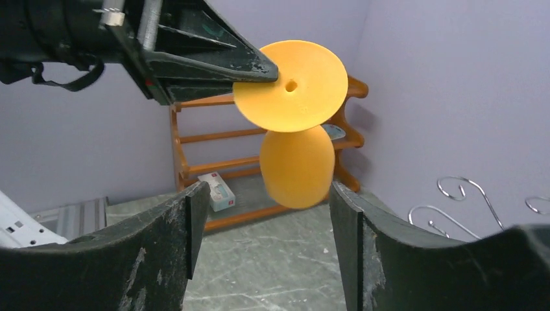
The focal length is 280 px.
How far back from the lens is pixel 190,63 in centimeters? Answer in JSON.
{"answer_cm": 17.1}
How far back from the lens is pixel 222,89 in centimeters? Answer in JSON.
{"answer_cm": 19.6}
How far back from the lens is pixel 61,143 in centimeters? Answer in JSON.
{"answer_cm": 58.5}
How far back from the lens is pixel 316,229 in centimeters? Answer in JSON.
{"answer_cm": 70.2}
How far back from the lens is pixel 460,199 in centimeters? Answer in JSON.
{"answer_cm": 63.7}
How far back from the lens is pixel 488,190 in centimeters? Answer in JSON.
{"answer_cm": 58.4}
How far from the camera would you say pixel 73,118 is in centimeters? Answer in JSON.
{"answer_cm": 57.0}
